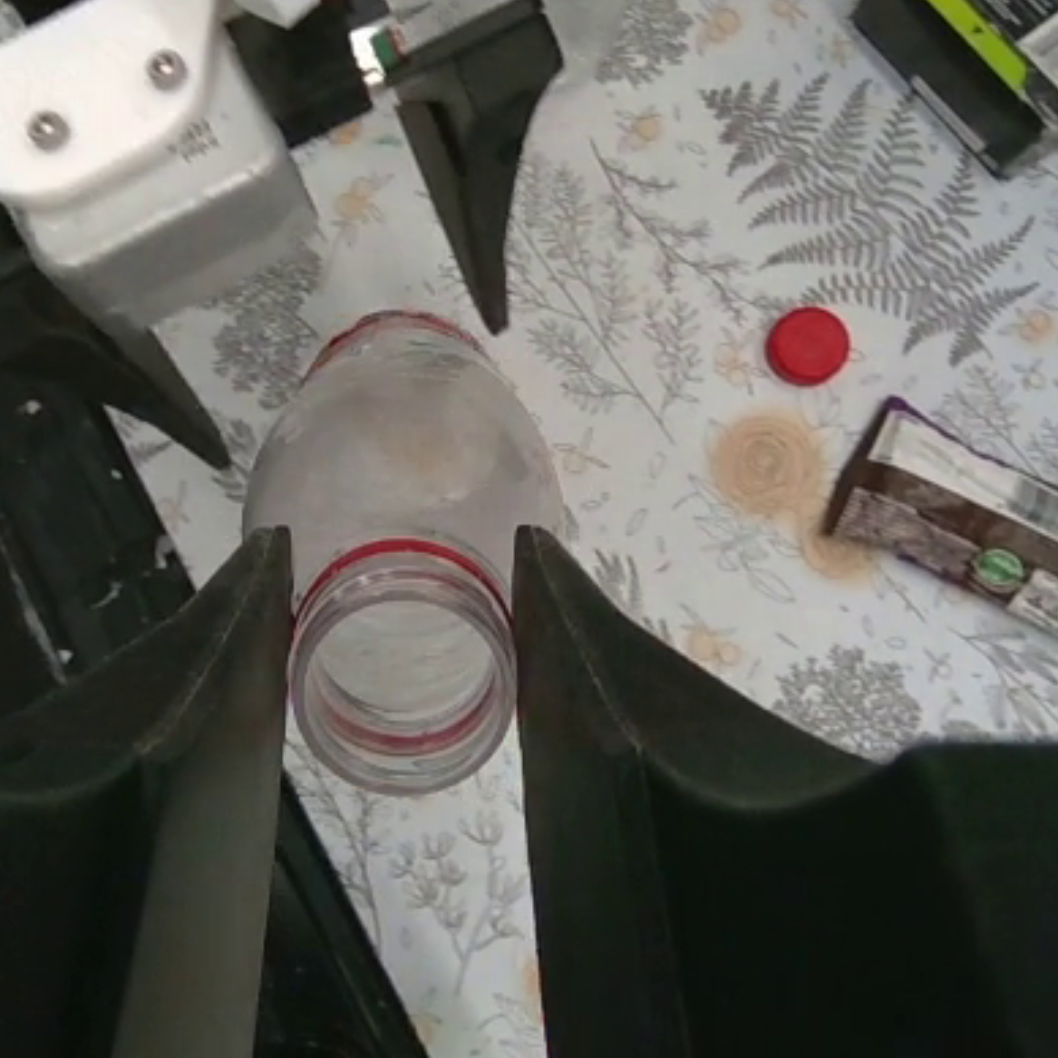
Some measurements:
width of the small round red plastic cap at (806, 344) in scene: 3.2cm
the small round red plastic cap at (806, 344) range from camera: 43.1cm
